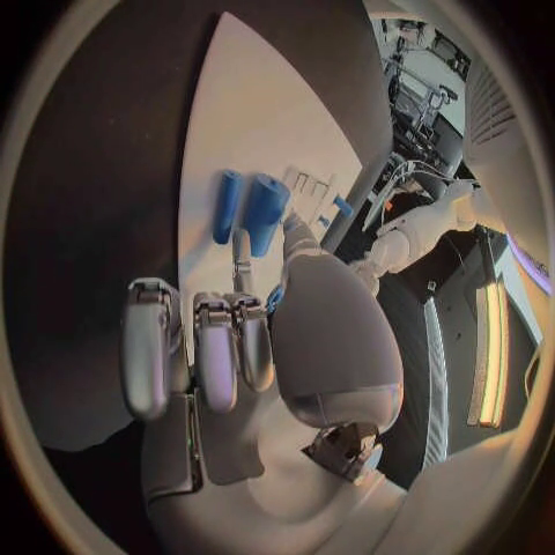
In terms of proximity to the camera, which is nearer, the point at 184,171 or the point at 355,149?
the point at 184,171

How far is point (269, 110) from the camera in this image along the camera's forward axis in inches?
3.73

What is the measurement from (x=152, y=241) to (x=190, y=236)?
0.032m

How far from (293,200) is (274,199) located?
0.062 m

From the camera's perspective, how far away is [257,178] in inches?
4.75

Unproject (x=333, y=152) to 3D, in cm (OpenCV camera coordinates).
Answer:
(8.6, -14.4, 18.9)

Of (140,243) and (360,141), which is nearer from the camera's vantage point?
(140,243)

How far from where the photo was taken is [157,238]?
9.7cm

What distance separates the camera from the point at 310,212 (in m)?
0.209

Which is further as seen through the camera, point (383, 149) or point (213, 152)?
point (383, 149)

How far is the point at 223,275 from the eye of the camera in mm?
188

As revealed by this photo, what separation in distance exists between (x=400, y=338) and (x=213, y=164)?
6.629ft

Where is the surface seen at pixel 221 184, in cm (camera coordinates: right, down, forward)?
(-4.1, -5.8, 11.0)

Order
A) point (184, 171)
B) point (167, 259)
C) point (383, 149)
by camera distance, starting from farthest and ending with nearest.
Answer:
point (383, 149) → point (167, 259) → point (184, 171)

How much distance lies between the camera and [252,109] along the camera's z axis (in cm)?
8.6

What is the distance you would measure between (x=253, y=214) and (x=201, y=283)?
8.7cm

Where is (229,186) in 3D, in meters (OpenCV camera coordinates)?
(-0.033, -0.053, 0.106)

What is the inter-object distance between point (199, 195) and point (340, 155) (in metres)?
0.220

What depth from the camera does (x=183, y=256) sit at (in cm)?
12.3

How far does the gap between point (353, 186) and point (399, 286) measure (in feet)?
7.714

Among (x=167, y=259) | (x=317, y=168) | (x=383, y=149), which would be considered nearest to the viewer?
(x=167, y=259)

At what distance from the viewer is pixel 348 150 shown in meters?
0.215

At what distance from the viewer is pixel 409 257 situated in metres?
0.326
